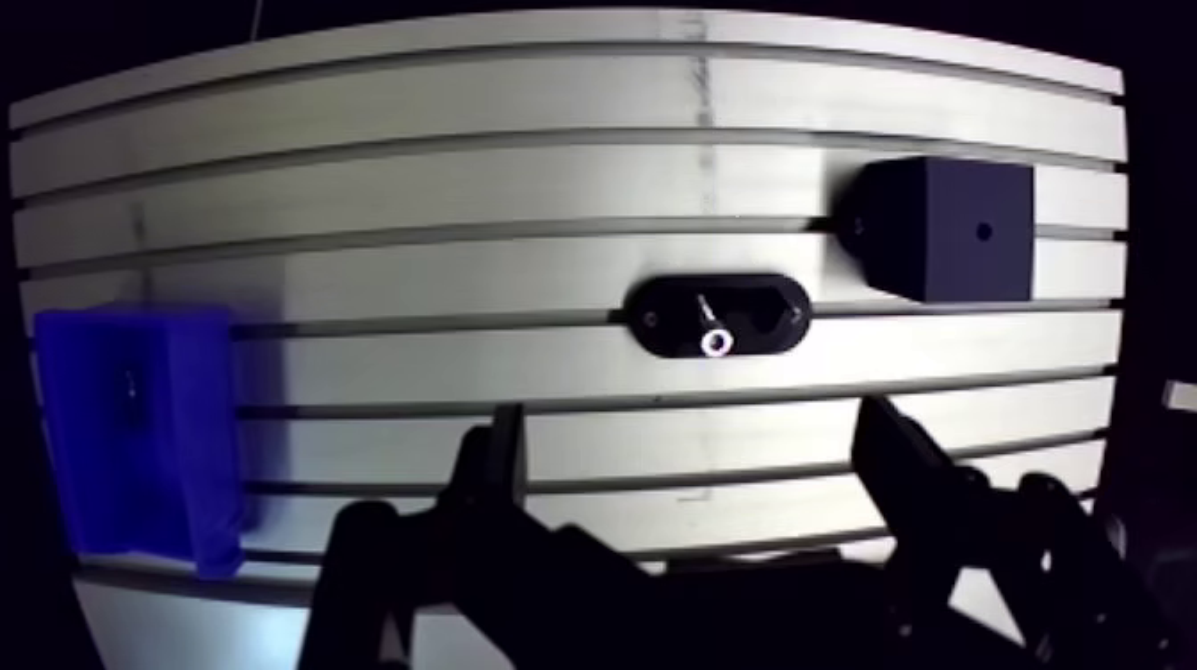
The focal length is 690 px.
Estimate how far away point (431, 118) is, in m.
0.357
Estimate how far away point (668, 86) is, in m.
0.356
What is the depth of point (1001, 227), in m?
0.304
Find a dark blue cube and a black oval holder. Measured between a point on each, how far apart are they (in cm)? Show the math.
Dark blue cube: at (944, 228), depth ≈ 30.4 cm
Black oval holder: at (720, 316), depth ≈ 36.2 cm
Offset across the image ≈ 11.6 cm
Depth offset = 36.2 - 30.4 = 5.8 cm
Distance = √(offset across the image² + depth offset²) = √(11.6² + 5.8²) = 13.0 cm
